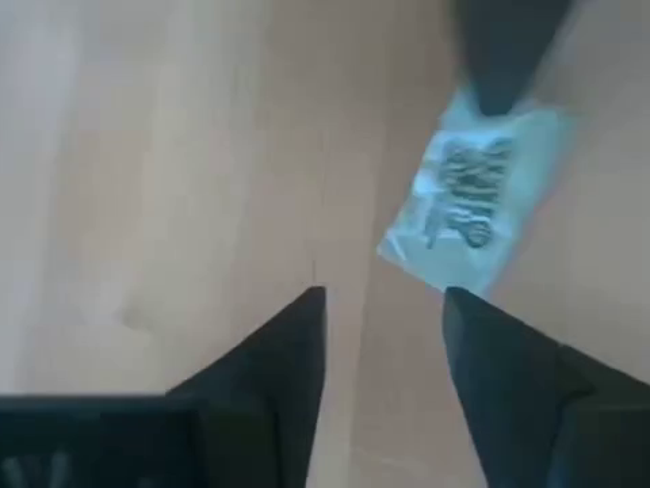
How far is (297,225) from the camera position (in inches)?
5.83

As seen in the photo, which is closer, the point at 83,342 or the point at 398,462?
the point at 398,462

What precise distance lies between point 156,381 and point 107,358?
23 mm

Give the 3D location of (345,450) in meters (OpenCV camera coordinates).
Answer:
(0.006, 0.063, 0.133)

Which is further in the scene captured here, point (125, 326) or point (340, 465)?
point (125, 326)

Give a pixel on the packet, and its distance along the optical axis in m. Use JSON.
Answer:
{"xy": [474, 204], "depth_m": 0.127}

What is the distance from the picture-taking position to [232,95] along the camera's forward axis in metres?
0.163

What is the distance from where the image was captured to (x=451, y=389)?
12.6 cm

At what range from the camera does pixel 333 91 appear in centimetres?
15.0

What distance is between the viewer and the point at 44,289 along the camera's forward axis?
7.01 inches

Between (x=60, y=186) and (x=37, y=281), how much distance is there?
0.039 meters

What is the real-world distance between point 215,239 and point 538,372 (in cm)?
11.8

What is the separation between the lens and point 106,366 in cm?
16.4

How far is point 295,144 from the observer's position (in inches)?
5.99

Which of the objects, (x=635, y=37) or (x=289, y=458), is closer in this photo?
(x=289, y=458)

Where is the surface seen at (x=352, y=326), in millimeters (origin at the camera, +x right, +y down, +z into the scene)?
(9, 26, 138)

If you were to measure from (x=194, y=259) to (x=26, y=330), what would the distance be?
0.081 meters

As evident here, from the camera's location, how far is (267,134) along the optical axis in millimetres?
156
